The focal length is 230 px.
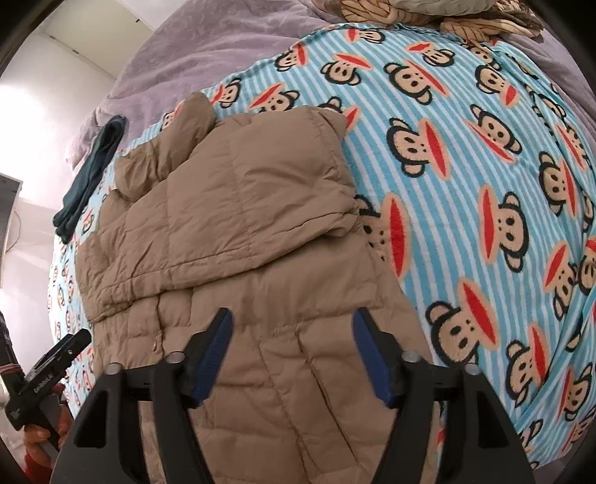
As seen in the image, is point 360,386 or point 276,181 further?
point 276,181

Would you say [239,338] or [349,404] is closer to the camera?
[349,404]

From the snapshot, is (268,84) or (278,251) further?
(268,84)

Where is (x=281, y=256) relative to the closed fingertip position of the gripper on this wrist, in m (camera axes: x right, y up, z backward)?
(-0.010, 0.035, -0.063)

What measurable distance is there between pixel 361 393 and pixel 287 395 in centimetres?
6.1

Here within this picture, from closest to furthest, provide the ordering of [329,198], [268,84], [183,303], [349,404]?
[349,404] → [329,198] → [183,303] → [268,84]

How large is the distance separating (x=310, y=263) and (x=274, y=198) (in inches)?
2.73

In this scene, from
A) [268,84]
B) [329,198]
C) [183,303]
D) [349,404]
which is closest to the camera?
[349,404]

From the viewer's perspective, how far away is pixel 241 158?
219mm

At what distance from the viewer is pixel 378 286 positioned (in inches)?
6.69

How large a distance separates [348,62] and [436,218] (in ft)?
0.88

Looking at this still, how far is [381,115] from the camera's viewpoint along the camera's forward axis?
0.22 meters

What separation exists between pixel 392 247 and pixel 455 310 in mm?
86

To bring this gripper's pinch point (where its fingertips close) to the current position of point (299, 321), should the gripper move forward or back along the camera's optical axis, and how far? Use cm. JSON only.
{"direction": "forward", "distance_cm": 5.1}

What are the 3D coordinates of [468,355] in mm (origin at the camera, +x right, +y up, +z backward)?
(161, -93, -149)

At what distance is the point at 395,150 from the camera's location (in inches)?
8.09

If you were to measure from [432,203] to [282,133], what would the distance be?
16.7 cm

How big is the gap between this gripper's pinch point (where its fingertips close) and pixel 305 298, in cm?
5.1

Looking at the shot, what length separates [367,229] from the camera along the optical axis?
0.21m

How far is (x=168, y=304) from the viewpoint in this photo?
0.786 ft

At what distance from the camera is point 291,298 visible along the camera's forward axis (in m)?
0.18

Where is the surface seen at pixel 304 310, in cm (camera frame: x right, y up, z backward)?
(1.0, -4.5, -17.9)

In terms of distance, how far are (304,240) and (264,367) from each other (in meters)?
0.11

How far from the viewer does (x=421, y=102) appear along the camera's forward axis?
19.9 centimetres

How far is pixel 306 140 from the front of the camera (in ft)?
0.68

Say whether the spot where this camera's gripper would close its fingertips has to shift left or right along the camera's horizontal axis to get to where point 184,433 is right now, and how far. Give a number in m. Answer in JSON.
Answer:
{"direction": "left", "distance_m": 0.030}

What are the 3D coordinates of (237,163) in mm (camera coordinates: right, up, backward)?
(-56, 93, -218)
